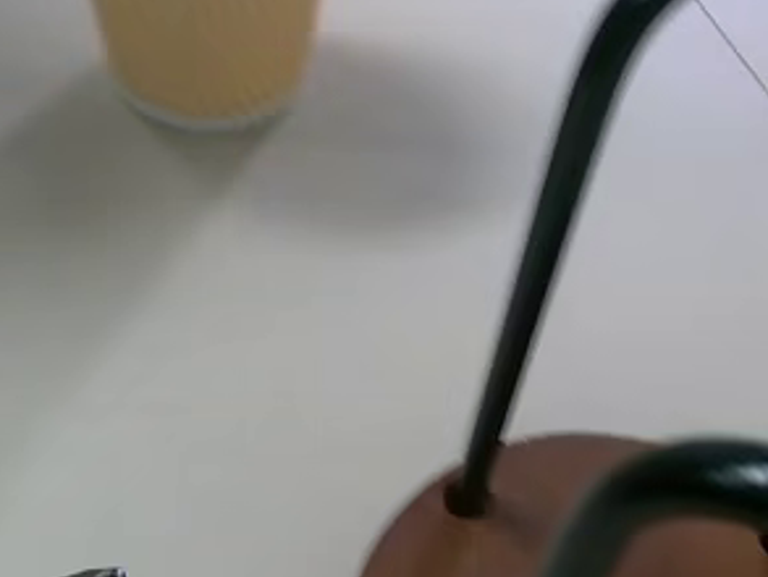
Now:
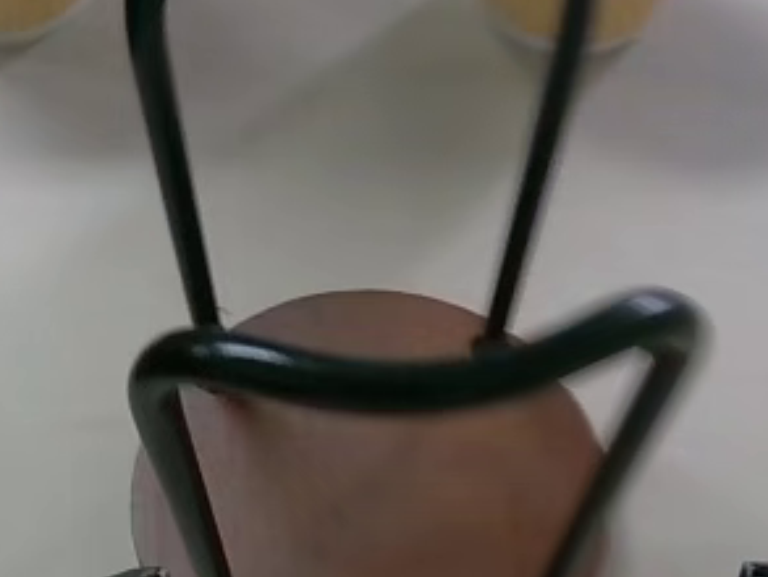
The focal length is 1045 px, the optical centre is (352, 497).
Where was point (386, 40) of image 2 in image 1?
[17, 137]
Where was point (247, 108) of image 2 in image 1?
out of view
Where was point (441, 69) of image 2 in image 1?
[84, 160]
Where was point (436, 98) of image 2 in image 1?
[82, 190]
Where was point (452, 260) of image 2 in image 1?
[124, 362]
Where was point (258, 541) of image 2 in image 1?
out of view
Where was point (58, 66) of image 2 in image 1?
out of view
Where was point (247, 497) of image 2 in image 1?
out of view
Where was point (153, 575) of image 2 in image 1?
on the gripper
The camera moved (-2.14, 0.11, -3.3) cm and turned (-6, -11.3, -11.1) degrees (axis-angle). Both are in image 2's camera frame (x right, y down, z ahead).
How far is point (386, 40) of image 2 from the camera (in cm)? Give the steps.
Match in image 1: (17, 137)
Lens distortion: small
Without the rotation = (17, 137) rotated by (6, 11.3, 11.1) degrees = (308, -14)
Parallax in x = 308 − 386 = -78 px
Pixels from centre = 308 − 352 = -44 px
Depth = (focal length × move right − pixels from centre × move ahead) / parallax = (1045 × (-2.14) − (-44) × (-3.3)) / (-78) = (-2236.3 − 145.2) / (-78) = -2381.5 / (-78) = 30.5 cm
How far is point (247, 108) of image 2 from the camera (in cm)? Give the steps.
Match in image 1: out of view, so can't triangulate
Estimated depth ≈ 28.6 cm
